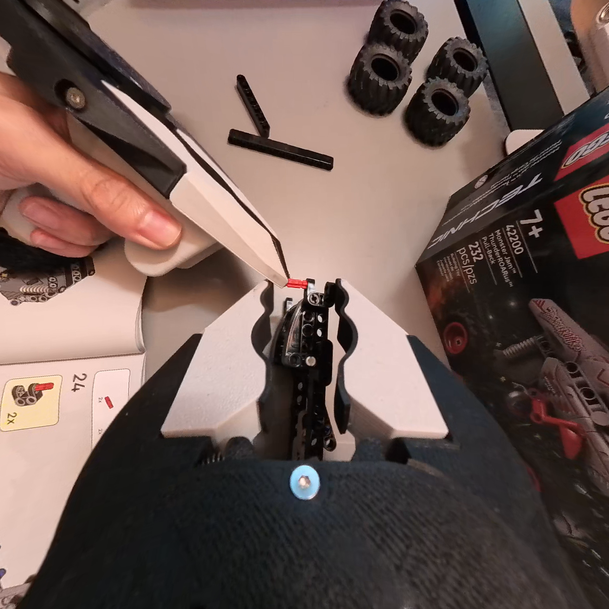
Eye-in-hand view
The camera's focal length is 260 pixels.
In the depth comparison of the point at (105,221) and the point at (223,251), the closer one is the point at (105,221).
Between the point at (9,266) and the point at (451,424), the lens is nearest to the point at (451,424).
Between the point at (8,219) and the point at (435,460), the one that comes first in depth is the point at (435,460).
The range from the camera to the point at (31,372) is 0.142 m.
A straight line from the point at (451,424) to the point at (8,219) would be 0.206 m long.
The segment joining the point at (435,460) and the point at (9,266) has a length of 0.211 m.
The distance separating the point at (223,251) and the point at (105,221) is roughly 0.083 m.
